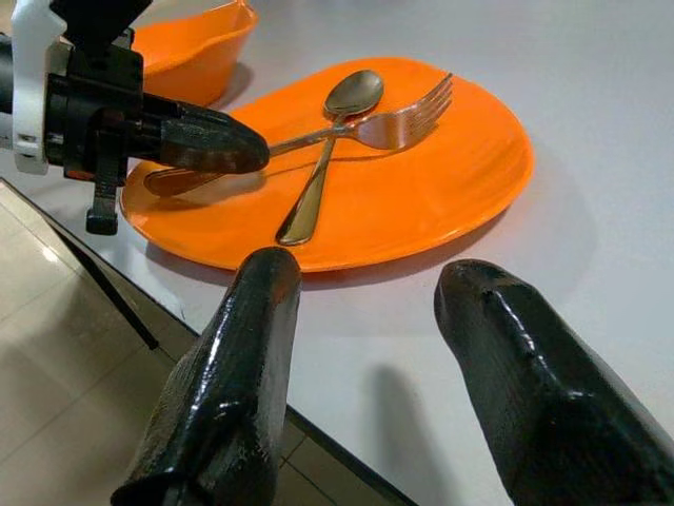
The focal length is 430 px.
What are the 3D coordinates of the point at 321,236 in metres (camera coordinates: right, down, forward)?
(-0.007, -0.004, 0.218)

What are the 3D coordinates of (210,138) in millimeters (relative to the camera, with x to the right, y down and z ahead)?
(-71, -60, 243)

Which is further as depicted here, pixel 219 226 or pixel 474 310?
pixel 219 226

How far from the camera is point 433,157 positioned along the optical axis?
252 mm

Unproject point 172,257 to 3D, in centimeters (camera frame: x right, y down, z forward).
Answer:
(-9.0, 0.7, 23.5)

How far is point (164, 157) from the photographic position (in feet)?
0.781

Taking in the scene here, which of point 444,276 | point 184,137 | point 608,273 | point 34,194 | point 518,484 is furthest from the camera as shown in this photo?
point 34,194

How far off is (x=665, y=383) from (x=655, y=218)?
9.2cm

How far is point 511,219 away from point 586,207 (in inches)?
1.51

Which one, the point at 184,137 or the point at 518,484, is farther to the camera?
the point at 184,137

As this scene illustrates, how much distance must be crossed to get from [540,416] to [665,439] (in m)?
0.015

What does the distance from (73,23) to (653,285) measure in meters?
0.274

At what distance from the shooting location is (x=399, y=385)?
159mm

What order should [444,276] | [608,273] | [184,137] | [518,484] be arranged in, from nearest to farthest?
[518,484] → [444,276] → [608,273] → [184,137]

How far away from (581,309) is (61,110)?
0.813ft

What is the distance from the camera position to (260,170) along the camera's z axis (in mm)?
277

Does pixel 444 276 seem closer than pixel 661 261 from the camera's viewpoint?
Yes

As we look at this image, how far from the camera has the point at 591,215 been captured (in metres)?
0.206

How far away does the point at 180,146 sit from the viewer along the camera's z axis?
237 millimetres

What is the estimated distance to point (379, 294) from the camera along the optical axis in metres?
0.191

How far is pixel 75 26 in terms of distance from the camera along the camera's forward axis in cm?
19.6

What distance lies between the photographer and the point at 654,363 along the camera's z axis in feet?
0.478

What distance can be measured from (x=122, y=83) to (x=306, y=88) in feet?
0.471
